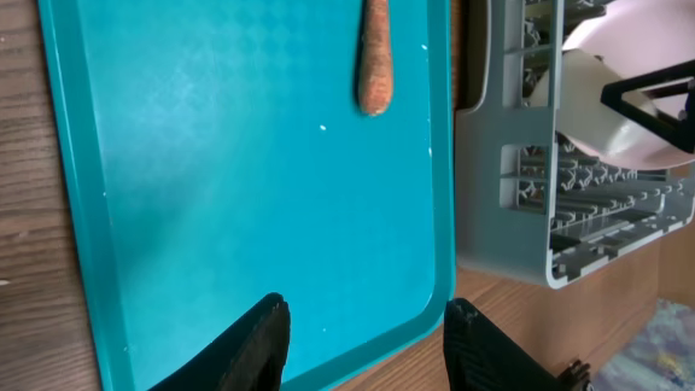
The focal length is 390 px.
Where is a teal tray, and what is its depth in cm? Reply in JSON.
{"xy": [252, 192], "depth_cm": 27.6}
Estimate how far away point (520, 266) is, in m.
0.366
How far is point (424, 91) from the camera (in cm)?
37.4
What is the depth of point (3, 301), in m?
0.201
